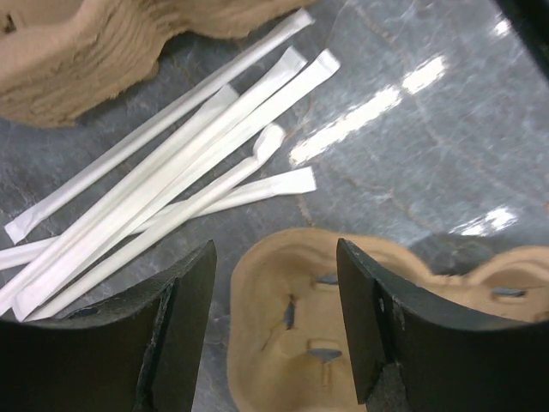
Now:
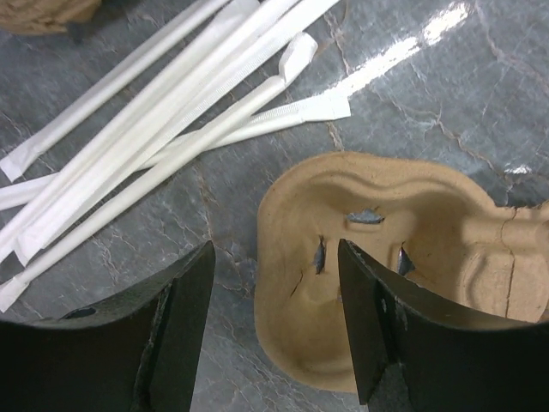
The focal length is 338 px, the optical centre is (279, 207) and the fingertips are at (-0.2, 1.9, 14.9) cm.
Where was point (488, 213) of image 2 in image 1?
[426, 280]
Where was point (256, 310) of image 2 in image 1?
[229, 366]
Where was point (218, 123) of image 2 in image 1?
[202, 195]
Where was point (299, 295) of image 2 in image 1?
[270, 350]
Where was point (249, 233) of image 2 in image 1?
[227, 292]
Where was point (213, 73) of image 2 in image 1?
[198, 153]
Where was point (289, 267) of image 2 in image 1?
[260, 325]
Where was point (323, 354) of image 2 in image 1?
[291, 405]
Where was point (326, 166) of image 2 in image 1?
[294, 237]
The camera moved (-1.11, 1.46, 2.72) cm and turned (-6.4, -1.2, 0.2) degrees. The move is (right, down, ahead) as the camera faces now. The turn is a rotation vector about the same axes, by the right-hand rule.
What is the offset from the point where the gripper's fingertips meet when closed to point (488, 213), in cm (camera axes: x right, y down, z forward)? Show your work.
Same point in image 1: (426, 280)
Lens distortion: small
Corrected for the turn = (426, 280) rotated by (6.4, 1.2, -0.2) degrees = (432, 241)
Parallax in x = 432 − 488 = -56 px
Pixels from centre = 432 − 279 = 153 px
Depth = (focal length × move right − pixels from centre × move ahead) ÷ parallax = (338 × (-1.11) − 153 × 2.72) ÷ (-56) = (-375.18 − 416.16) ÷ (-56) = -791.34 ÷ (-56) = 14.1 cm
Right of the camera = (x − centre x) × depth ÷ focal length = (488 − 279) × 14.1 ÷ 338 = 8.7 cm
Down from the camera = (y − centre y) × depth ÷ focal length = (213 − 207) × 14.1 ÷ 338 = 0.3 cm
From the fingertips = (right, down, depth) − fingertips = (8.7, 0.3, 14.1) − (-0.2, 1.9, 14.9) = (8.9, -1.6, -0.8) cm
Is that point where the fingertips would close? no
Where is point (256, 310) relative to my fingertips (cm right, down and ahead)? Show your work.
Same point in image 1: (229, 366)
Lens distortion: small
Corrected for the turn = (229, 366) rotated by (6.4, 1.2, -0.2) degrees = (239, 322)
Parallax in x = 239 − 256 = -17 px
Pixels from centre = 239 − 279 = -40 px
Depth = (focal length × move right − pixels from centre × move ahead) ÷ parallax = (338 × (-1.11) − (-40) × 2.72) ÷ (-17) = (-375.18 − (-108.8)) ÷ (-17) = -266.38 ÷ (-17) = 15.7 cm
Right of the camera = (x − centre x) × depth ÷ focal length = (256 − 279) × 15.7 ÷ 338 = -1.1 cm
Down from the camera = (y − centre y) × depth ÷ focal length = (310 − 207) × 15.7 ÷ 338 = 4.8 cm
From the fingertips = (right, down, depth) − fingertips = (-1.1, 4.8, 15.7) − (-0.2, 1.9, 14.9) = (-0.9, 2.9, 0.8) cm
Is that point where the fingertips would close? no
